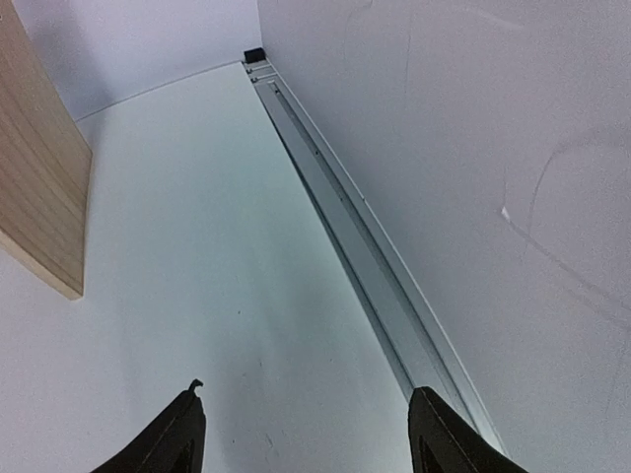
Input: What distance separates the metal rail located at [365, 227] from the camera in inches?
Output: 11.3
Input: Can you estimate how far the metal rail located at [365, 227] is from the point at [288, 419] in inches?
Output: 6.6
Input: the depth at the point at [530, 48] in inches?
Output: 3.8
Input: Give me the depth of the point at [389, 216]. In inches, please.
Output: 10.4
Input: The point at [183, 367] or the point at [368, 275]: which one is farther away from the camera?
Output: point at [368, 275]
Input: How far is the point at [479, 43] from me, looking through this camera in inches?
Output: 4.7
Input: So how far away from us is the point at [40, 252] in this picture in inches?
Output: 8.0
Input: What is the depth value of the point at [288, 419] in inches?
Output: 7.8
